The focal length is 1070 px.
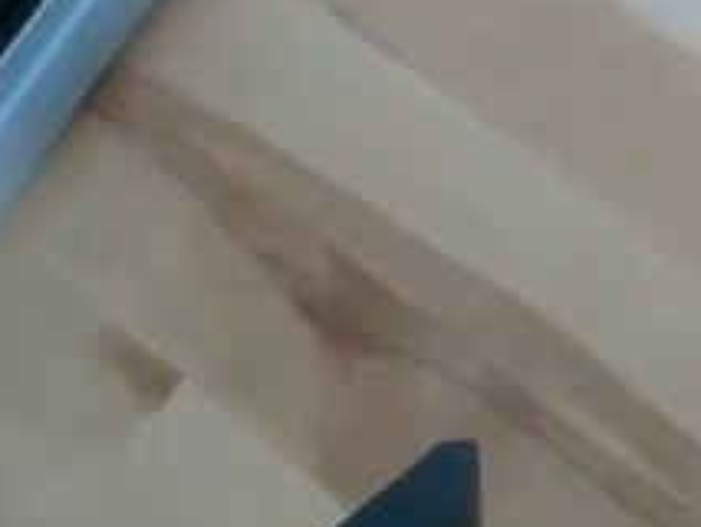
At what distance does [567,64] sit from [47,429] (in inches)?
5.68

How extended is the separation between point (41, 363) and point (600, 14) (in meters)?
0.15

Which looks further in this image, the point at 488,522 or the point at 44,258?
the point at 44,258

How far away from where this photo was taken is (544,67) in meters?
0.25

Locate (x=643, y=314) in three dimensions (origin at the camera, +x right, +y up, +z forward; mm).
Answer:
(65, -11, 232)

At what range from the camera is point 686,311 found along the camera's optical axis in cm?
23.1

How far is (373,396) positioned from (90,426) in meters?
0.06

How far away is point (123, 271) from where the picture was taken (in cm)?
25.7

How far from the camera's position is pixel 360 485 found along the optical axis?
0.23 meters

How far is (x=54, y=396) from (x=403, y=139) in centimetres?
9.7

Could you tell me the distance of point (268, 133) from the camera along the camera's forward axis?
0.856 feet

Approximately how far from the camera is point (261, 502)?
235 millimetres

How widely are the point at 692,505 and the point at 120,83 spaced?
166mm

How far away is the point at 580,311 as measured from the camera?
0.771 feet

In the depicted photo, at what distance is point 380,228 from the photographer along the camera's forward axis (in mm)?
249

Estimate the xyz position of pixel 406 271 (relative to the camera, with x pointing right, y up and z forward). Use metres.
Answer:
(0.013, -0.002, 0.245)

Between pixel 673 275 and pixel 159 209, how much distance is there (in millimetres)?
119

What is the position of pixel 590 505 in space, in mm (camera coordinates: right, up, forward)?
(51, -52, 222)

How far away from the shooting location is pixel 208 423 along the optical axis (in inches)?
9.55
